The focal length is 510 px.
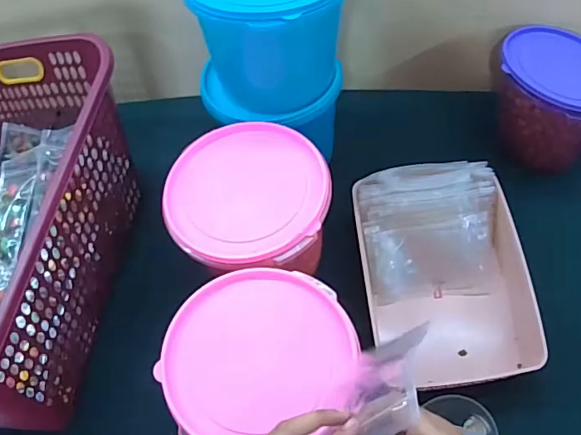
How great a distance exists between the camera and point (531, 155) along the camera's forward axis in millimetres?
820

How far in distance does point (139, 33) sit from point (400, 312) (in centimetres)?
67.8

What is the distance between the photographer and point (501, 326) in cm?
70.0

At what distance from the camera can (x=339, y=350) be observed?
0.50 meters

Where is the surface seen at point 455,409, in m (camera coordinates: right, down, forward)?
(0.223, 0.252, 0.622)

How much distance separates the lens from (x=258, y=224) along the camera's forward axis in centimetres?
61.4

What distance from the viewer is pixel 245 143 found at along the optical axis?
26.11 inches

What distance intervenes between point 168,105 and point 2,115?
1.114 feet

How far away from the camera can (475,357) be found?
2.187 feet

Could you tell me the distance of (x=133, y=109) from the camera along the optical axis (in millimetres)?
1002

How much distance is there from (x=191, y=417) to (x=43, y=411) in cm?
24.3

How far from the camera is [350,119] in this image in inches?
40.72

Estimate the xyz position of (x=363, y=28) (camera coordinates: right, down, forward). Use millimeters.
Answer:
(123, -324, 818)

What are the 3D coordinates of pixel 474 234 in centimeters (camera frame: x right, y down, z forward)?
(26.8, 2.0, 71.2)

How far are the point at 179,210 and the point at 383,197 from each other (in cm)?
28.9

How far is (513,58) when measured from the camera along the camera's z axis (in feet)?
2.37
